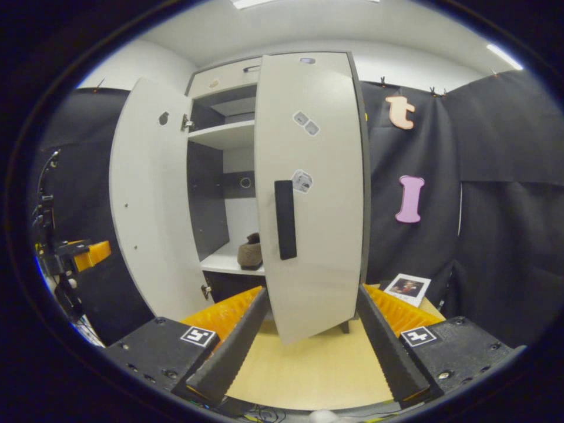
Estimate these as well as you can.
Where along the depth axis is point (418, 294), counting from the camera?
Answer:
0.545 meters
What's the depth of point (344, 104) in this frame?
Answer:
0.364 meters
Range to point (165, 208)?
Answer:
0.399 meters
So is point (165, 210) further from the camera than 0.52 meters, would you say? Write 1 for yes and 0 for no.
Answer:
0
point (333, 255) vs point (264, 346), which is further away
Answer:
Point (264, 346)
How far off is point (338, 76) from whoever took this picture?
Answer:
0.350 meters
dist point (338, 76) to point (264, 346)?
Answer:
0.943 meters
